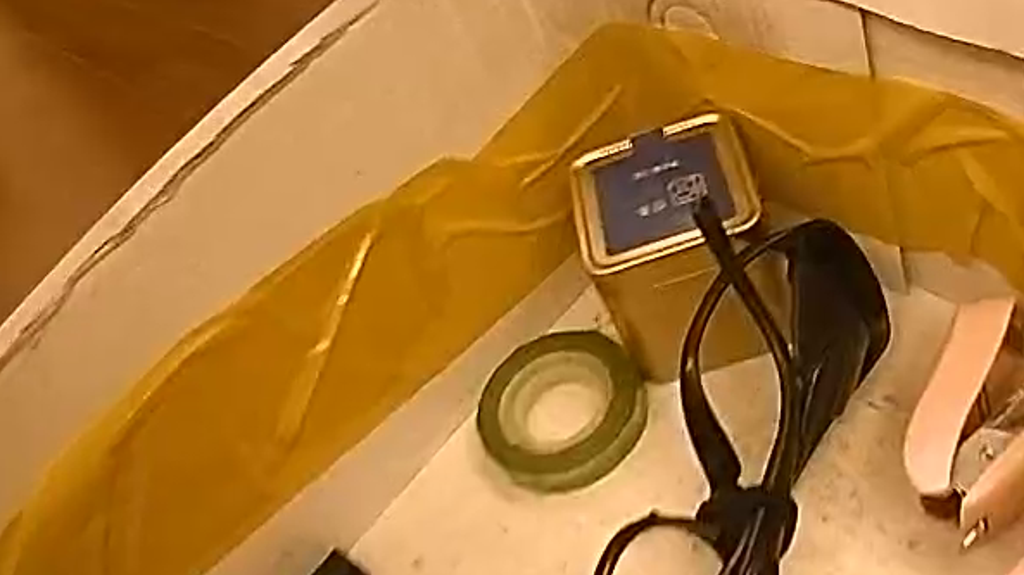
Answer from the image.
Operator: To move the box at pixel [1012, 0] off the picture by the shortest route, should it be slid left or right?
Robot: right
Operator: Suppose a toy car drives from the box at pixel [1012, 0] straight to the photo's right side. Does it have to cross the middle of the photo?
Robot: no
